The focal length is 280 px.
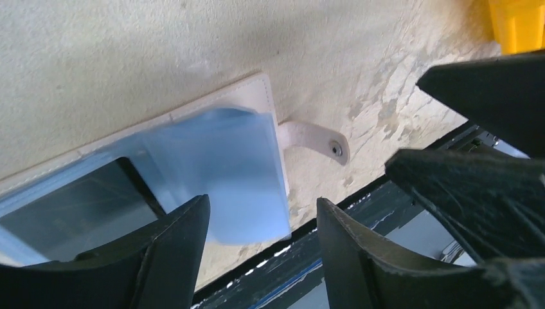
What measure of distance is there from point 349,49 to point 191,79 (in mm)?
109

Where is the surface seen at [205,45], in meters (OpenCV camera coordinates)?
(-0.034, -0.054, 0.133)

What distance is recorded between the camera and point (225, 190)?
0.160 metres

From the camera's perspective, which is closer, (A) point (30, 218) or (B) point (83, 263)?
(B) point (83, 263)

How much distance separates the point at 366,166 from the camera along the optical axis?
0.280 m

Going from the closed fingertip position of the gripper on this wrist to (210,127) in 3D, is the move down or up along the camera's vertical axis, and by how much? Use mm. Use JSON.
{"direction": "up", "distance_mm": 39}

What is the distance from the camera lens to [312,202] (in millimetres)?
259

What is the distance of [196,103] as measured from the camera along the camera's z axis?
14.3cm

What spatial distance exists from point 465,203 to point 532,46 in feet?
0.827

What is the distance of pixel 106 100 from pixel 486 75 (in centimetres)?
17.1

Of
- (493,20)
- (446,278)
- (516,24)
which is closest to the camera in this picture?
(446,278)

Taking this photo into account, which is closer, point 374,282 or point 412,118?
point 374,282

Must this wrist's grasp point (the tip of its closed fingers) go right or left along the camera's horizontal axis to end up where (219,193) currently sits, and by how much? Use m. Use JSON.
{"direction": "left", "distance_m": 0.025}

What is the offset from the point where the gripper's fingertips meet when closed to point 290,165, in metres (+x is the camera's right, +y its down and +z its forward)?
(0.018, -0.018, 0.065)

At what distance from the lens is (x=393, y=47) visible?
21.0 centimetres

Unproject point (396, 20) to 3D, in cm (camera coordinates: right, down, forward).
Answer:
(8.6, -9.8, 19.7)

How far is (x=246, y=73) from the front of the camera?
5.99 inches

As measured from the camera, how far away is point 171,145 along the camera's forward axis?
5.48 inches

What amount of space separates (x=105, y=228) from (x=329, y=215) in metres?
0.117

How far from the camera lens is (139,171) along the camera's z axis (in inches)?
5.49

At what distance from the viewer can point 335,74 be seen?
0.623 feet

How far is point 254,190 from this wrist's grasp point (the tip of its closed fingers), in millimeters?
18

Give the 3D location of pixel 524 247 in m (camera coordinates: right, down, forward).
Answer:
(0.082, 0.030, 0.090)

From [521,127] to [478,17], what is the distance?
184 mm

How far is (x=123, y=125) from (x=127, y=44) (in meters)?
0.037

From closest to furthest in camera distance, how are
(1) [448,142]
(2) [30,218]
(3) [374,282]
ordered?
(3) [374,282] < (2) [30,218] < (1) [448,142]

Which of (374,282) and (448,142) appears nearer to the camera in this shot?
(374,282)
